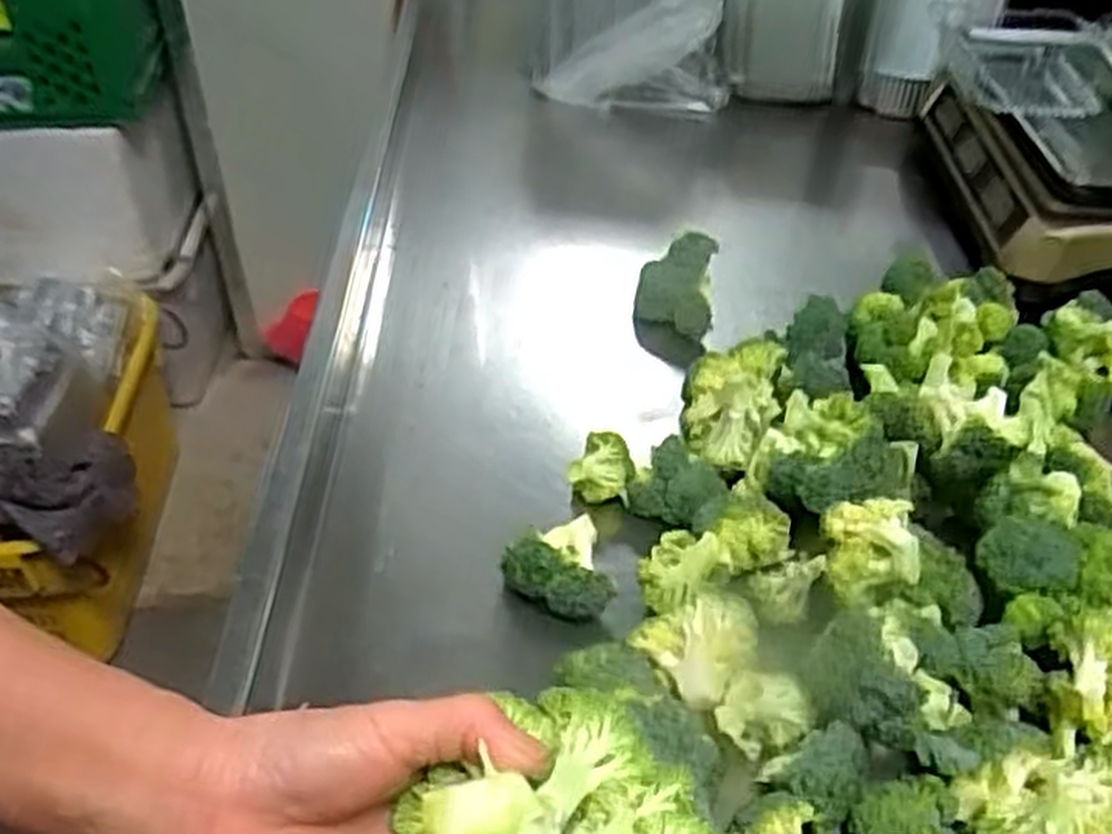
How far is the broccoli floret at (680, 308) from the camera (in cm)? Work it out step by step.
Opposite edges: (688, 231), (678, 368)
Real span ≈ 10.8 cm
Span in pixels = sqrt((688 - 678)^2 + (368 - 231)^2) = 137 px
Focal length ≈ 1030 px
Depth = focal length * real span / span in pixels = 1030 * 10.8 / 137 = 81.2 cm
